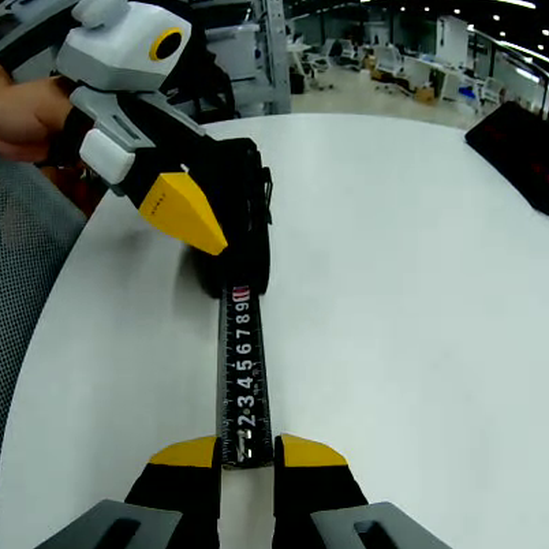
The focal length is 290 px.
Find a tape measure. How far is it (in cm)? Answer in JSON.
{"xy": [246, 426], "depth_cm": 11.6}
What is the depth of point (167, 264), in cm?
20.8
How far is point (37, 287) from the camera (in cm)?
23.4
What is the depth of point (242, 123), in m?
0.423
